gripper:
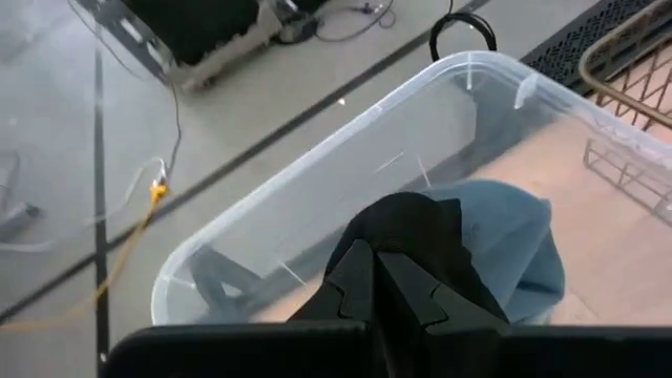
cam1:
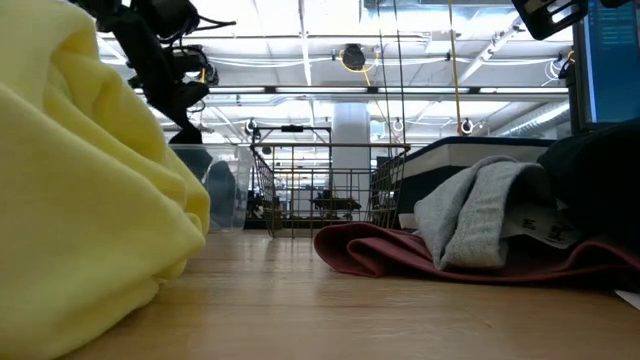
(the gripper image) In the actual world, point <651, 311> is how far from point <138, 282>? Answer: 177cm
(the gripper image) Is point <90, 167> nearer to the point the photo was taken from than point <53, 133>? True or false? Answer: True
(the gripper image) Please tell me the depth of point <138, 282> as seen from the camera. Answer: 155cm
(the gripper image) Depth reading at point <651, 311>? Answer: 23cm
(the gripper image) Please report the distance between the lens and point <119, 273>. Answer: 161cm
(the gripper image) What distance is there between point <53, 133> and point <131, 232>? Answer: 155cm
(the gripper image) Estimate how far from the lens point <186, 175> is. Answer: 177cm
